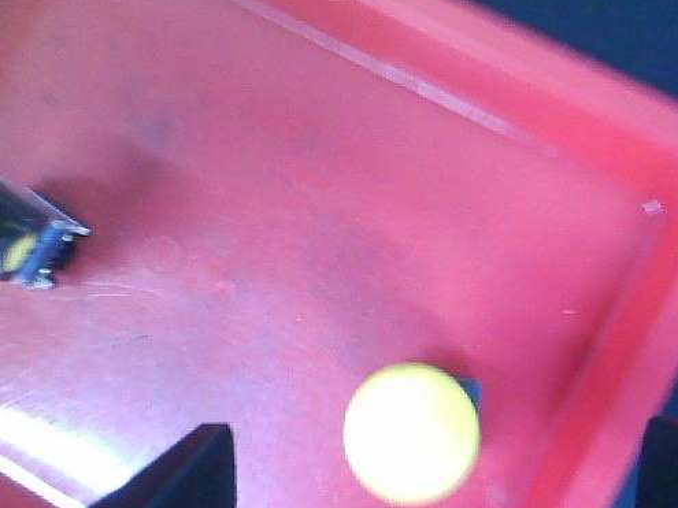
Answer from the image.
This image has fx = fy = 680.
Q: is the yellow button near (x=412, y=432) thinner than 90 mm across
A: Yes
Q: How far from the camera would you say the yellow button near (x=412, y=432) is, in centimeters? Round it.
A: 20 cm
